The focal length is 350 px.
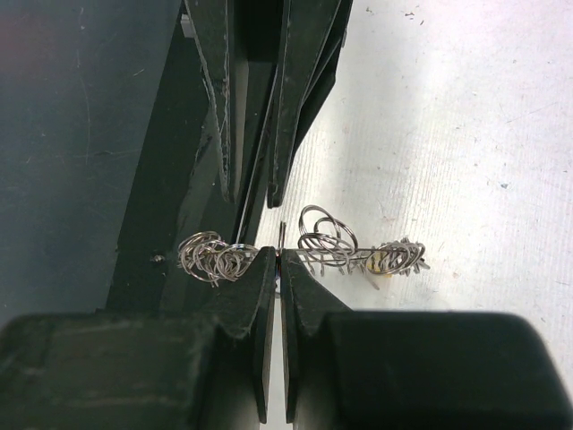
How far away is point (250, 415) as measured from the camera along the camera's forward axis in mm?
71

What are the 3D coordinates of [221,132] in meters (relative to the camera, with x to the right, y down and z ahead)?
(-0.023, -0.030, 0.129)

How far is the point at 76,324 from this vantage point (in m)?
0.03

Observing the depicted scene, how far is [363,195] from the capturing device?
0.35m

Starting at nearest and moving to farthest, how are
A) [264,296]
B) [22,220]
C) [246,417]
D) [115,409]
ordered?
[115,409] < [246,417] < [264,296] < [22,220]

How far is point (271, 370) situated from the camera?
0.34 m

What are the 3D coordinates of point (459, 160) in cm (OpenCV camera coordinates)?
(16.6, -5.0, 33.3)

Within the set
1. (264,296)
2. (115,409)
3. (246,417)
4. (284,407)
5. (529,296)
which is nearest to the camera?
(115,409)

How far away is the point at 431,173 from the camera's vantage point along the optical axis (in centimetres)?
33.7

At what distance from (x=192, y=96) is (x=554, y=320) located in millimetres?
420

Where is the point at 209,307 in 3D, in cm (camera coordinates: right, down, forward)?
(-1.8, 2.3, 8.6)

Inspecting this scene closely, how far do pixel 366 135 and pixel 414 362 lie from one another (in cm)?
34.5

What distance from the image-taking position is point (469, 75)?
342 millimetres

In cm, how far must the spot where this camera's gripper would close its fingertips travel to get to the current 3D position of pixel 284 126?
5.5

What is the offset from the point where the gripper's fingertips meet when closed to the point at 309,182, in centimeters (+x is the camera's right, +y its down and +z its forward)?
(2.8, -5.1, 21.2)

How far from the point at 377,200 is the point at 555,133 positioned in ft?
0.56

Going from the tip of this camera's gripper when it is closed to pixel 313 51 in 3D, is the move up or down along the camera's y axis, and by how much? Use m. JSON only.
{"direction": "up", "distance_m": 0.074}

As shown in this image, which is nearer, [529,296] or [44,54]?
[529,296]

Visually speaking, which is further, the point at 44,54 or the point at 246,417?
the point at 44,54

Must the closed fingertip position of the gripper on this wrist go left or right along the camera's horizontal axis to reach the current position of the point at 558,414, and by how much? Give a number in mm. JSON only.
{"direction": "right", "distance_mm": 25}

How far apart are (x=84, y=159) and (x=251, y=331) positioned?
439mm

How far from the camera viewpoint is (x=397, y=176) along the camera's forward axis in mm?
343

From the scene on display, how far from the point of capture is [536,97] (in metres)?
0.33

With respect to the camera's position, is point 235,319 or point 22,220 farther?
point 22,220

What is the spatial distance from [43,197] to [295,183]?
0.32 metres

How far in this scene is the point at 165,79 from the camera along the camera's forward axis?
416mm

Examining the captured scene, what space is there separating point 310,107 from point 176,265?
0.891 ft
